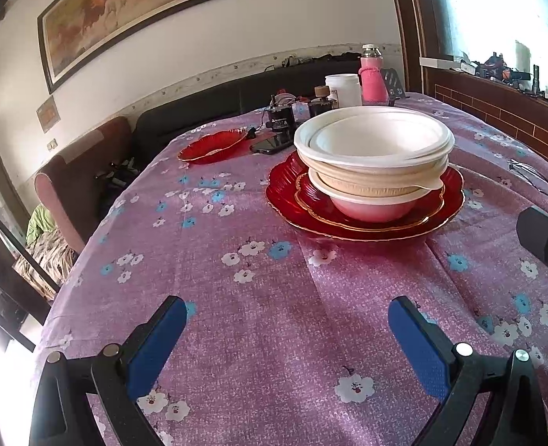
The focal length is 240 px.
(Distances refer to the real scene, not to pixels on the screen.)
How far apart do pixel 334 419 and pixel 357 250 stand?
0.470 feet

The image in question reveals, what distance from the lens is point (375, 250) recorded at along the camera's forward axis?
200 millimetres

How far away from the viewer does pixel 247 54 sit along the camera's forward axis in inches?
57.42

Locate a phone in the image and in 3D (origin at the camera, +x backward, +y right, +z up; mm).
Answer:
(270,144), at (-449, -9, 153)

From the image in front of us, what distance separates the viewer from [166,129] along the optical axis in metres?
1.51

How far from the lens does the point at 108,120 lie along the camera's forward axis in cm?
158.7

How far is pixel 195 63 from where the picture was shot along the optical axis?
1.46 metres

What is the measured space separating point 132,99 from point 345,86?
6.033ft

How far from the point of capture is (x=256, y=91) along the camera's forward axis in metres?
1.42

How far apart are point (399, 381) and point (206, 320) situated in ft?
0.50

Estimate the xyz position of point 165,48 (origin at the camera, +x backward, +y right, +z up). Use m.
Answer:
(-1.339, -0.853, 1.331)

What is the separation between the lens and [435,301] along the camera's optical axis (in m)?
0.14

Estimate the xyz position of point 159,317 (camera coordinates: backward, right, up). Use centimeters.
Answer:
(-8.3, -4.6, -3.7)

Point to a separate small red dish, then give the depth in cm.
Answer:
(211, 146), 54.1 cm

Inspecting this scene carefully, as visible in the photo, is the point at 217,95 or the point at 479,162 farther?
the point at 217,95

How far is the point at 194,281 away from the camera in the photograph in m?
0.22

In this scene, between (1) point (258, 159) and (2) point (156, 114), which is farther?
(2) point (156, 114)

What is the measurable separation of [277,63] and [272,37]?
224 millimetres

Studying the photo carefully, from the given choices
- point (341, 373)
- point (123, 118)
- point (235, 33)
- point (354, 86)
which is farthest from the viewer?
point (123, 118)
